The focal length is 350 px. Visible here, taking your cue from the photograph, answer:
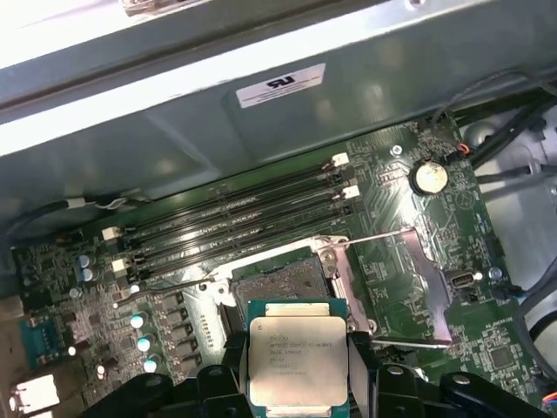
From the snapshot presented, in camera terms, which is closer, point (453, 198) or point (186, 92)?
point (186, 92)

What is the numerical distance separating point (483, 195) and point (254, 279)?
0.17 metres

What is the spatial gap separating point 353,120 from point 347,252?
0.272 feet

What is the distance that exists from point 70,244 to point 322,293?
168 mm

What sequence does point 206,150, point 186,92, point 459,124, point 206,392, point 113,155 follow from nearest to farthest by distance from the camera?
point 186,92
point 206,392
point 113,155
point 206,150
point 459,124

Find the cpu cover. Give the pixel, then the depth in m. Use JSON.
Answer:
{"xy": [433, 273], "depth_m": 0.220}

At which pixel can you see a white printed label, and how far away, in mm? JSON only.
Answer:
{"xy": [281, 84], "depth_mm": 115}

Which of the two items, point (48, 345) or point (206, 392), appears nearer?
point (206, 392)

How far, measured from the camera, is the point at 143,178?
0.601 feet

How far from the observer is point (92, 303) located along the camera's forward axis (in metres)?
0.23

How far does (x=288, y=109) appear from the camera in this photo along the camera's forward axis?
0.463ft

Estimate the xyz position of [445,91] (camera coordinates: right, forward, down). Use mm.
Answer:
(93, 188, -67)

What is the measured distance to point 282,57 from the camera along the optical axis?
0.08 m

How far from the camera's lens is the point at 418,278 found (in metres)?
0.22

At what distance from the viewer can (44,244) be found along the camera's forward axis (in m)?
0.23

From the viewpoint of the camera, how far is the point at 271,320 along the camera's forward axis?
0.15 m

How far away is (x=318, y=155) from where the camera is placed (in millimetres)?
224

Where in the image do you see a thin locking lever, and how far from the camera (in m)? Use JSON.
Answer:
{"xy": [383, 234], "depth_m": 0.223}

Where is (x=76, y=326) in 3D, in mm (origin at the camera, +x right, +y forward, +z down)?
(-131, 224, 74)

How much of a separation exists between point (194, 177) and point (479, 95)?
0.19 metres
